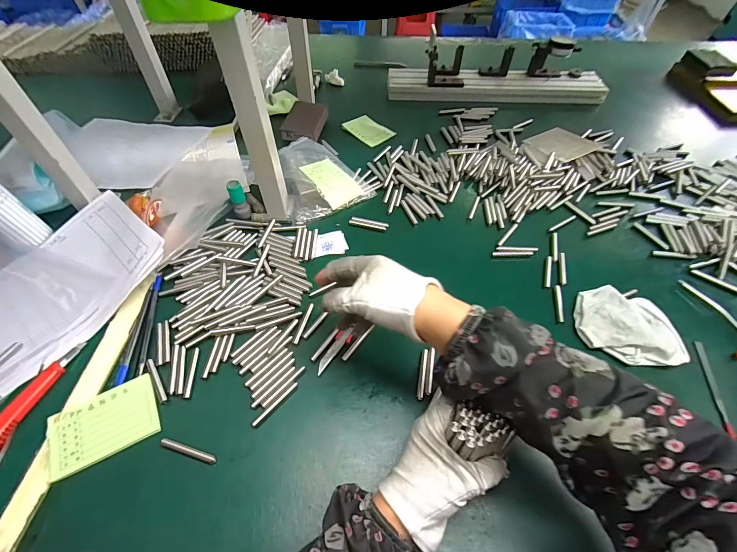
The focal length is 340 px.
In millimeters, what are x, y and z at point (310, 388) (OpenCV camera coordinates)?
(-64, 123, 373)

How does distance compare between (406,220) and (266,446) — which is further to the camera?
(406,220)

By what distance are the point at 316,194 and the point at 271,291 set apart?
18.2cm

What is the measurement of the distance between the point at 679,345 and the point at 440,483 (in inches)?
12.99

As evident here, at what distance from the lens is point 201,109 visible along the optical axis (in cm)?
75.4

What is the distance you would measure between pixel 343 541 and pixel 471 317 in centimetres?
18.8

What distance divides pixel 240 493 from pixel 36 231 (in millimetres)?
493

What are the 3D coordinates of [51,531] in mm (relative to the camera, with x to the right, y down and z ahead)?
(-276, 222, 295)

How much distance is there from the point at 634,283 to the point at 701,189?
0.287 m

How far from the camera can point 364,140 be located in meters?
0.692

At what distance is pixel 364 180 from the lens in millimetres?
596

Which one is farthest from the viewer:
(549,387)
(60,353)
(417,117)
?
(417,117)

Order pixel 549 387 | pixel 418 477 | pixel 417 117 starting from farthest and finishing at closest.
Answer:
pixel 417 117, pixel 418 477, pixel 549 387

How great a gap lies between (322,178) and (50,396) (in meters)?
0.437

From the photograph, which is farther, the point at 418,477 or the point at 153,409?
the point at 153,409

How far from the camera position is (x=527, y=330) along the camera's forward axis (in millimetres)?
250

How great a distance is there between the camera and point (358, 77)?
2.866 ft

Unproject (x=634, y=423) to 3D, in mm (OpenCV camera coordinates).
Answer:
(161, 89, 206)

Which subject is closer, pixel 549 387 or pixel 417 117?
pixel 549 387

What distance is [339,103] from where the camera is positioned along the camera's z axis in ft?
2.569

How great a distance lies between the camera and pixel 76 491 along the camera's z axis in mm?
313

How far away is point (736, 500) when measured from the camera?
0.174 meters

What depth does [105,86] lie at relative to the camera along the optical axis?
999 mm
